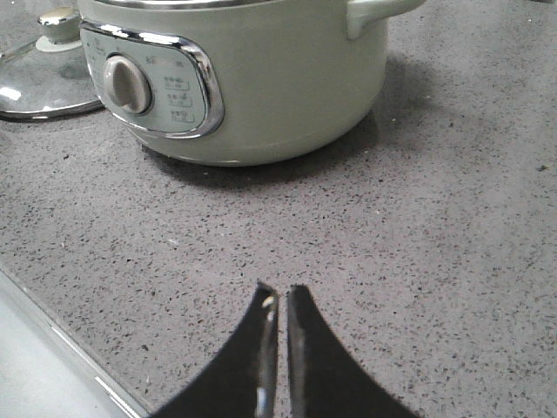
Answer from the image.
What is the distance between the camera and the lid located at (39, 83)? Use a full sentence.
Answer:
The estimated depth of the lid located at (39, 83) from the camera is 47.4 centimeters.
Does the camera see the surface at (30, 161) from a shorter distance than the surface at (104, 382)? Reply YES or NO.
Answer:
NO
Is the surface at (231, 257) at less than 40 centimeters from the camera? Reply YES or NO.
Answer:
YES
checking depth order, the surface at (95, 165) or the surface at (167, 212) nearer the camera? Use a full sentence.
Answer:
Of the surface at (95, 165) and the surface at (167, 212), the one in front from the camera's view is the surface at (167, 212).
